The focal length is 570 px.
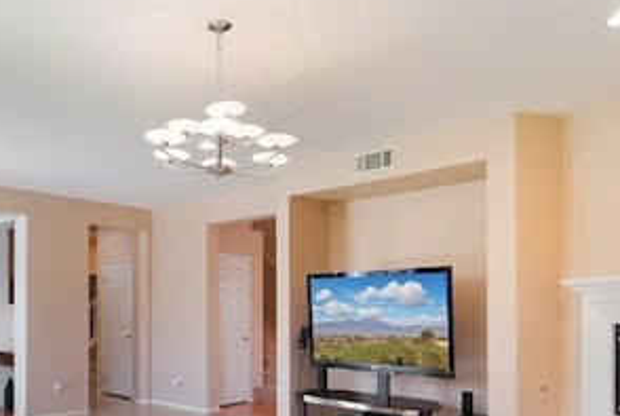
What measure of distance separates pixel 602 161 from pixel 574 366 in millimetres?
1346

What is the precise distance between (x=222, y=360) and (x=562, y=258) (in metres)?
4.08

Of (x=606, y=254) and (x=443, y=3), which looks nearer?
(x=443, y=3)

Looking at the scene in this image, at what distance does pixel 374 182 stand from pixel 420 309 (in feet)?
3.67

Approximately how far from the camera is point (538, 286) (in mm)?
4134

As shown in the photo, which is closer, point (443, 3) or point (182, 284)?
point (443, 3)

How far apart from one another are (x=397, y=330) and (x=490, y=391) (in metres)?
0.78

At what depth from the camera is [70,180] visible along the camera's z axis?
5543mm

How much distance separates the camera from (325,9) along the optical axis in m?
2.75

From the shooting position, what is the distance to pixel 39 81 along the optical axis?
3.20 meters

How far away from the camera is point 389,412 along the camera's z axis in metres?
4.42

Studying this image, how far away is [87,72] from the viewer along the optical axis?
124 inches

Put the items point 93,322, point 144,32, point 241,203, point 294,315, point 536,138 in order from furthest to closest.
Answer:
point 93,322, point 241,203, point 294,315, point 536,138, point 144,32

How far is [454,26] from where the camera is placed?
9.97 ft

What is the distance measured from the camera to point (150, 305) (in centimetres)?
704

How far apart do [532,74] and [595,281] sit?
52.6 inches

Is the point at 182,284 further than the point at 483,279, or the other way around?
the point at 182,284

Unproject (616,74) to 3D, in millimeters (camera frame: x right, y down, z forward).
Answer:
(1690, -707, 3827)

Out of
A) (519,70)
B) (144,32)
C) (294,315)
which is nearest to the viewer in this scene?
(144,32)

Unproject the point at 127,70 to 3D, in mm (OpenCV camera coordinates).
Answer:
(-1030, -746, 3170)

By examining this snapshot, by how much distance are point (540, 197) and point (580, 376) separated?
4.00ft

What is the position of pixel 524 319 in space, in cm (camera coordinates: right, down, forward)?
(138, 78, 406)

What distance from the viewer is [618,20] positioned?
3.16 m
